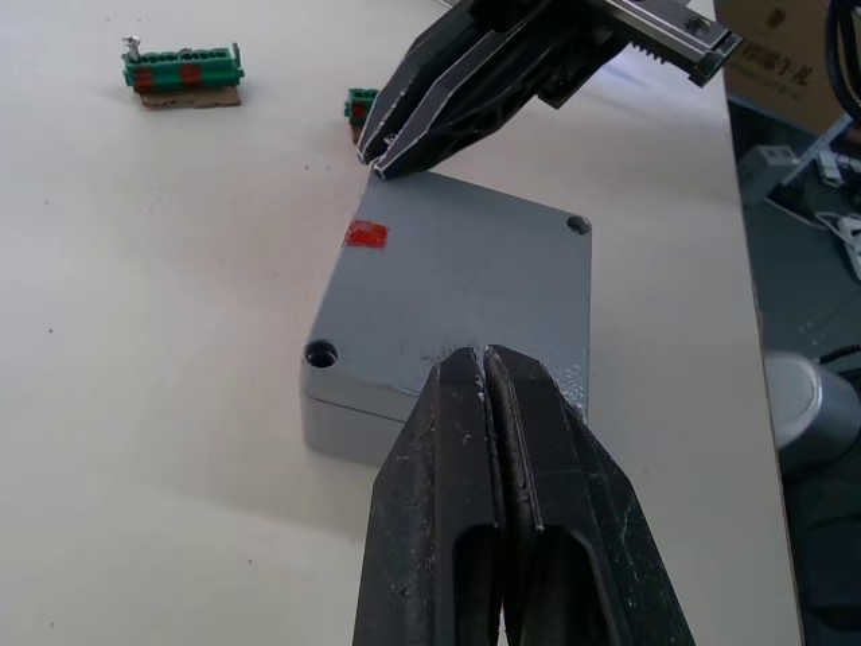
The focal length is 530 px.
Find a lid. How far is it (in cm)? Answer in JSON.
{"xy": [464, 288], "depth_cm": 14.1}
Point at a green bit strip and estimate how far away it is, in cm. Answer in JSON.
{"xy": [186, 72], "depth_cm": 22.6}
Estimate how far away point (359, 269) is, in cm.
13.7
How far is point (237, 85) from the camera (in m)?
0.244
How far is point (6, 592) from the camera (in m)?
0.130
